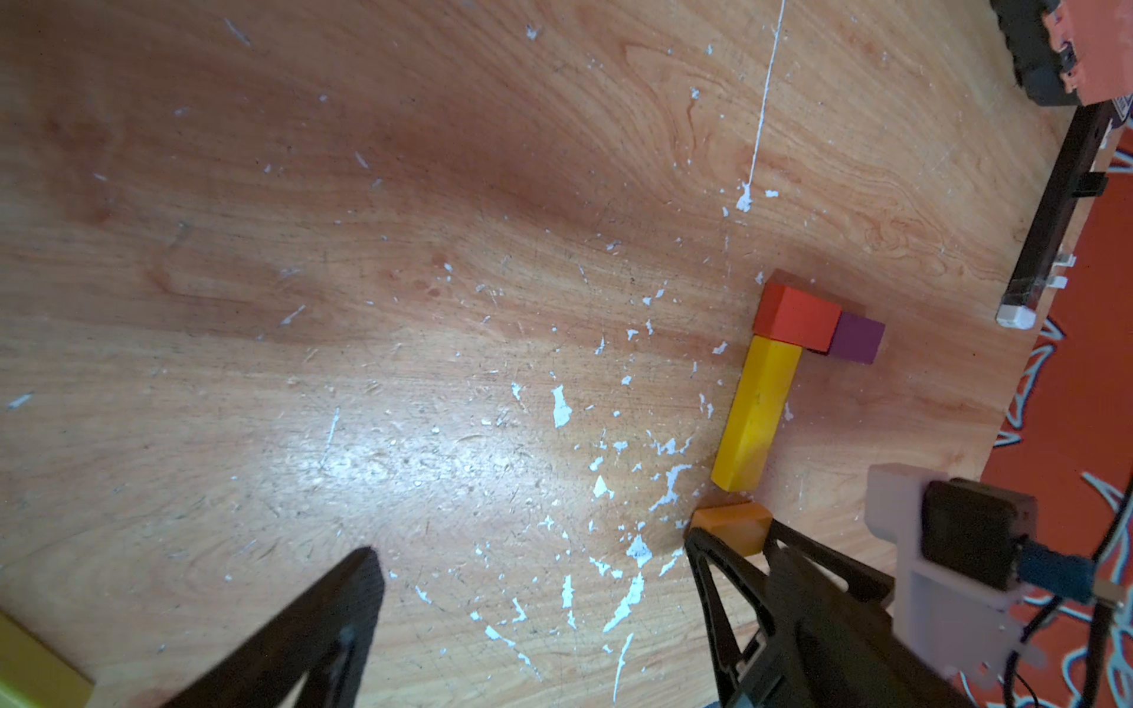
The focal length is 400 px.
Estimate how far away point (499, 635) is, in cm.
20.3
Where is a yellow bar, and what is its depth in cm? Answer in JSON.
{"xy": [773, 357], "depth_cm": 23.2}
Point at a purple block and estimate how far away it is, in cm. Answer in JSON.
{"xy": [859, 333], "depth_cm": 26.5}
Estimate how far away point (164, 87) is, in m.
0.105
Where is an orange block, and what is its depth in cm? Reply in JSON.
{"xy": [796, 318], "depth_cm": 23.1}
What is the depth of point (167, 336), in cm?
11.7
